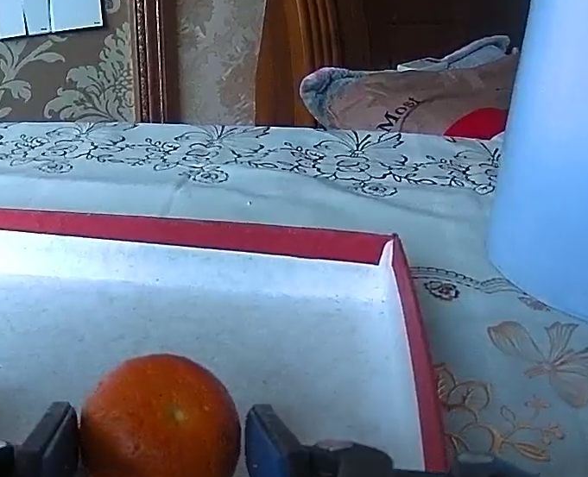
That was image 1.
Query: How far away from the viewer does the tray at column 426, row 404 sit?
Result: ~20.2 centimetres
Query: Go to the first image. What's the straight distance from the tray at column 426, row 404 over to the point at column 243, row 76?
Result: ~110.0 centimetres
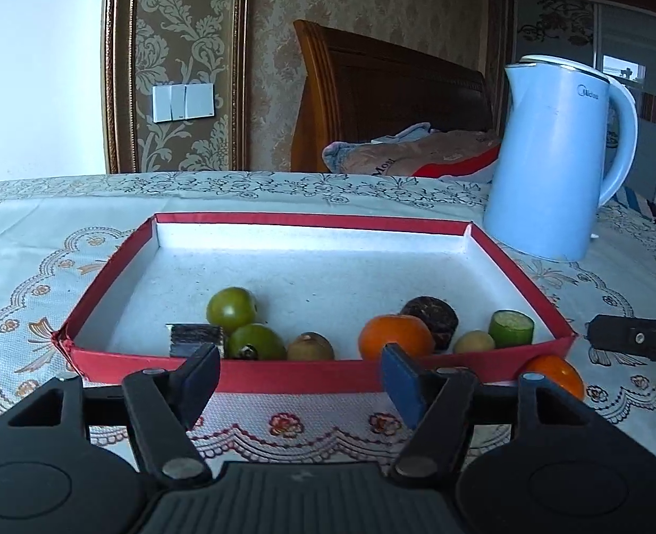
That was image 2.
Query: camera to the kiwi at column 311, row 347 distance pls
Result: ~21.7 centimetres
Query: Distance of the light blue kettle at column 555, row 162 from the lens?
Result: ~38.6 centimetres
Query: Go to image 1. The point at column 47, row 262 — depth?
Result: ~30.6 centimetres
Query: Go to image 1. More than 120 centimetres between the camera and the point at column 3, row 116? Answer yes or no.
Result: no
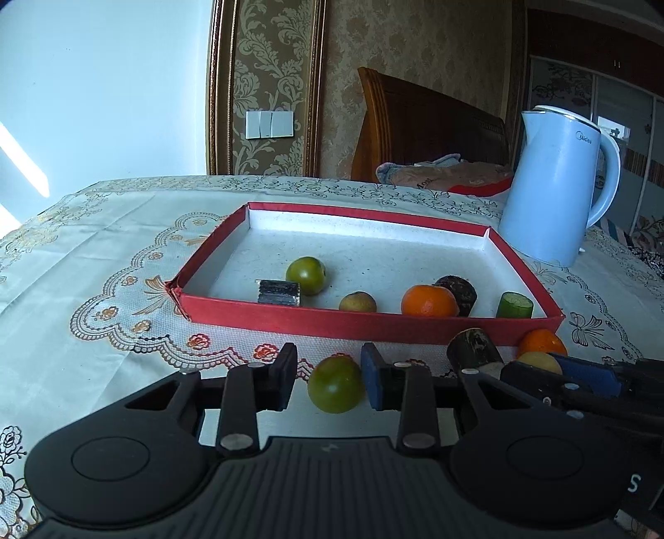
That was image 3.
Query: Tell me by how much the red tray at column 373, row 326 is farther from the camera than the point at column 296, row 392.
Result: ~2.8 centimetres
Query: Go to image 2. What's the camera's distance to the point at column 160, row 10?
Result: ~73.0 centimetres
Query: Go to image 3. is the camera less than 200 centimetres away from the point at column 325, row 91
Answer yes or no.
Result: yes
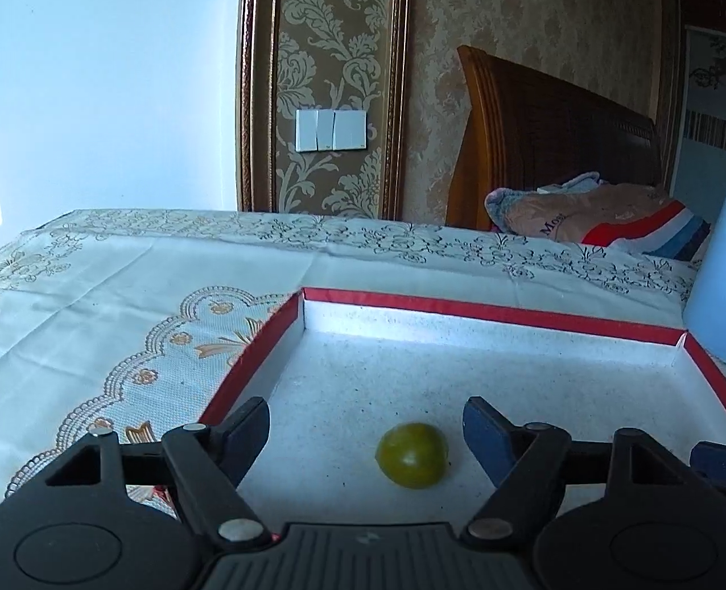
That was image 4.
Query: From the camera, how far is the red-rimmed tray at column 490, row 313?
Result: ~29.6 centimetres
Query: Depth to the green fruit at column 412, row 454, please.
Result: ~18.3 centimetres
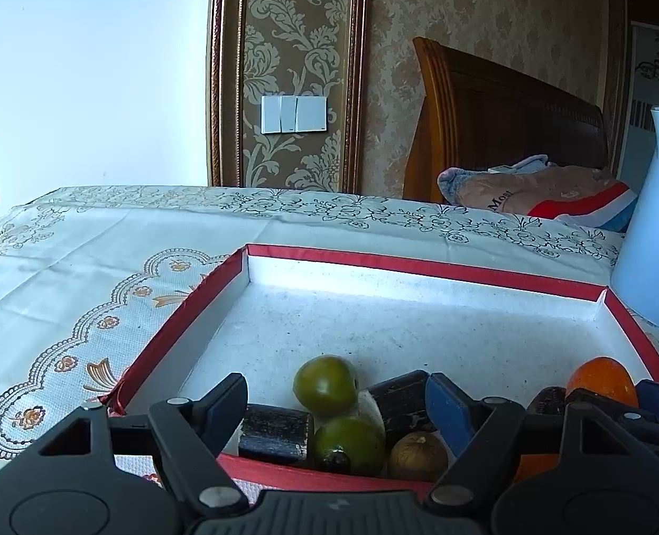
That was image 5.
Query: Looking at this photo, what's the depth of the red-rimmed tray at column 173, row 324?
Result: ~22.5 centimetres
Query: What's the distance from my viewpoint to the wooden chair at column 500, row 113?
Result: ~126.1 centimetres
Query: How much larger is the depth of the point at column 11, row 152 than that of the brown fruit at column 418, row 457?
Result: ~46.2 centimetres
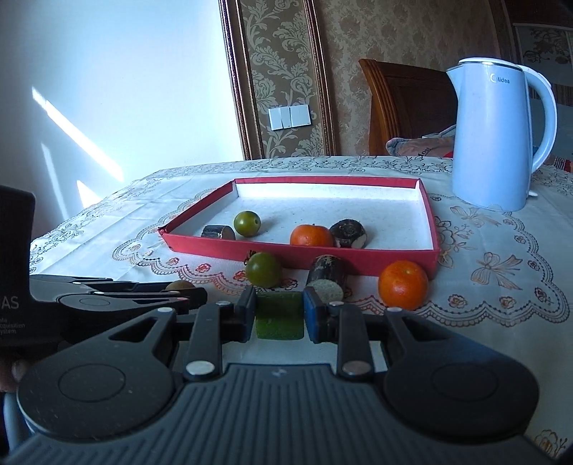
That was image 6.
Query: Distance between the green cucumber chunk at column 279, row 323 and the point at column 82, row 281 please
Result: ~16.7 centimetres
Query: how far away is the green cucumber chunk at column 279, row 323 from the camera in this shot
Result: ~12.7 centimetres
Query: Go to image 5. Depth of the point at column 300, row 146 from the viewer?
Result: ~94.1 centimetres
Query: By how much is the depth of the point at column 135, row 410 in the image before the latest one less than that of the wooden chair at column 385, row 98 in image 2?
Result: 125.5 centimetres
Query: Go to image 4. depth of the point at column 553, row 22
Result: ~123.4 centimetres
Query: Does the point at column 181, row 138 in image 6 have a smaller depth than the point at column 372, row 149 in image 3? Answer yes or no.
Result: yes
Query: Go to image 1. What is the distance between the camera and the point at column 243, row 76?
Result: ~122.9 centimetres
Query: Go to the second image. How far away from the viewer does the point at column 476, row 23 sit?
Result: ~218.3 centimetres
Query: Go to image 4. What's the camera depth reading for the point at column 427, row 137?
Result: ~110.3 centimetres
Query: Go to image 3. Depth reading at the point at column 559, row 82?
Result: ~219.9 centimetres
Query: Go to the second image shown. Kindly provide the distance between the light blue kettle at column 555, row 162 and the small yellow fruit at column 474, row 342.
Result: ~28.0 centimetres
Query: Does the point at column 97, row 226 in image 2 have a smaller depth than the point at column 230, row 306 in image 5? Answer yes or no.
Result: no
